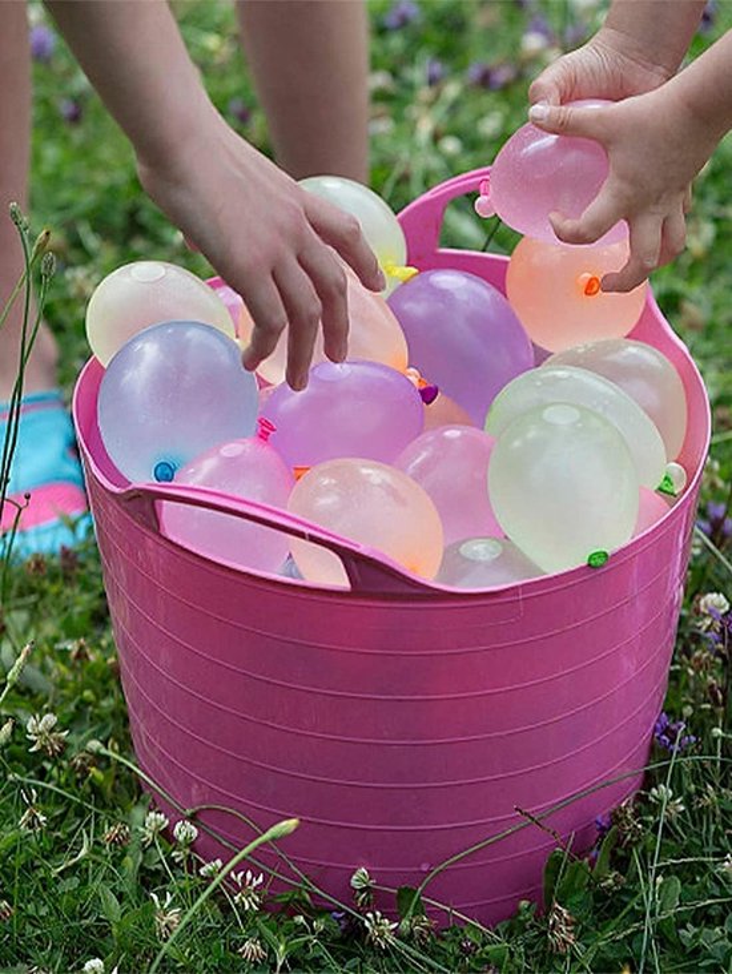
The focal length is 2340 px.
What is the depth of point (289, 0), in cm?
151.0
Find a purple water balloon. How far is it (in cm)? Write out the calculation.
Location: (345, 414)
Edges: (264, 417), (421, 403)
Size in pixels = sqrt((421 - 264)**2 + (417 - 403)**2) = 158 px
Real size ~ 8.4 cm
Distance from the camera = focal length * real size / size in pixels = 2340 * 8.4 / 158 = 124.4 cm
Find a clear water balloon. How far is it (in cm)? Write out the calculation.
Location: (590, 398)
Edges: (510, 382), (662, 441)
Size in pixels = sqrt((662 - 510)**2 + (441 - 382)**2) = 163 px
Real size ~ 8.4 cm
Distance from the camera = focal length * real size / size in pixels = 2340 * 8.4 / 163 = 120.6 cm
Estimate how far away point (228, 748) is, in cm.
118.5
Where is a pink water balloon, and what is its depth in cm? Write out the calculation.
Location: (362, 334)
Edges: (242, 345), (398, 326)
Size in pixels = sqrt((398 - 242)**2 + (345 - 326)**2) = 157 px
Real size ~ 8.7 cm
Distance from the camera = focal length * real size / size in pixels = 2340 * 8.7 / 157 = 129.7 cm
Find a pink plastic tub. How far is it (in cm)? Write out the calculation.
Location: (394, 676)
Edges: (123, 660), (660, 692)
Size in pixels = sqrt((660 - 123)**2 + (692 - 660)**2) = 538 px
Real size ~ 26.8 cm
Distance from the camera = focal length * real size / size in pixels = 2340 * 26.8 / 538 = 116.6 cm
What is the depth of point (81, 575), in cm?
148.4
